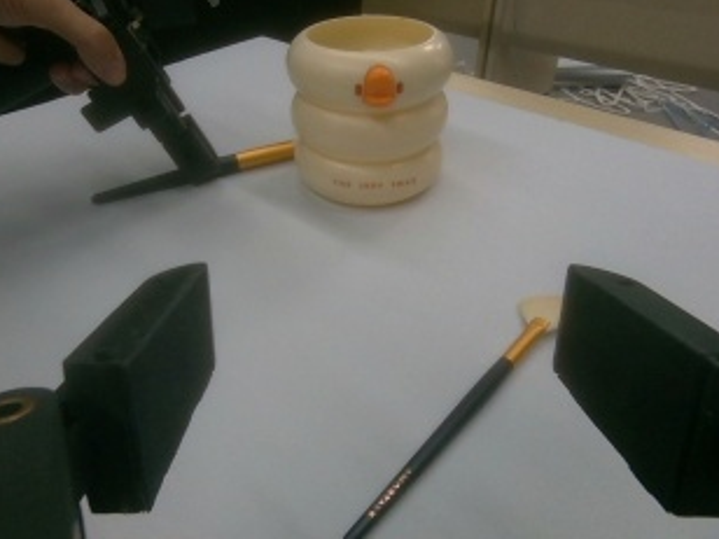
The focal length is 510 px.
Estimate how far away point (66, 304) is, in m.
0.270
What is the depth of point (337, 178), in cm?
32.2
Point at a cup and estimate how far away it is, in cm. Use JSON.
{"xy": [372, 108], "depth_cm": 28.7}
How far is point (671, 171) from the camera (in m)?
0.366
